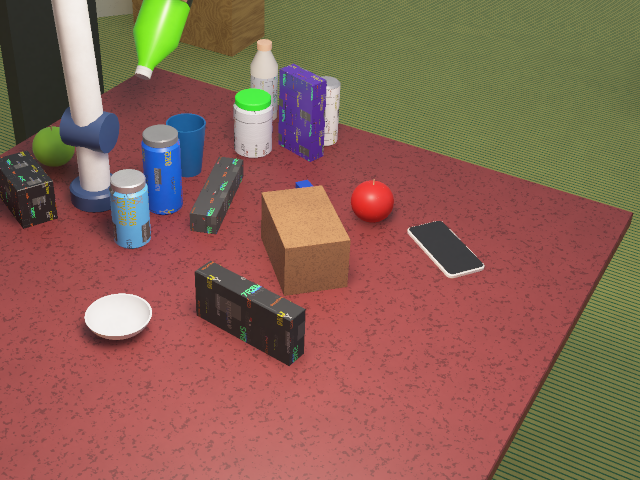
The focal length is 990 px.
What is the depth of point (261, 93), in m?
1.914
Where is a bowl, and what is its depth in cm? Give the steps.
Position in the image: (118, 316)
Opposite edges: (85, 317), (150, 317)
Span in the image = 150 - 85 = 65 px
Actual span ≈ 9.8 cm
Distance from the camera = focal length × actual span / span in the image = 990 × 9.8 / 65 = 149.3 cm
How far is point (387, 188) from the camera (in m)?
1.758
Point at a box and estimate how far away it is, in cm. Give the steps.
Position in the image: (302, 112)
Opposite edges: (299, 155), (303, 69)
Span in the image = √((303 - 299)² + (155 - 69)²) = 86 px
Actual span ≈ 17.2 cm
Distance from the camera = focal length × actual span / span in the image = 990 × 17.2 / 86 = 198.0 cm
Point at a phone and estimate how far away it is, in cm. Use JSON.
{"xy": [445, 249], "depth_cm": 171.0}
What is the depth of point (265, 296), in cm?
145.8
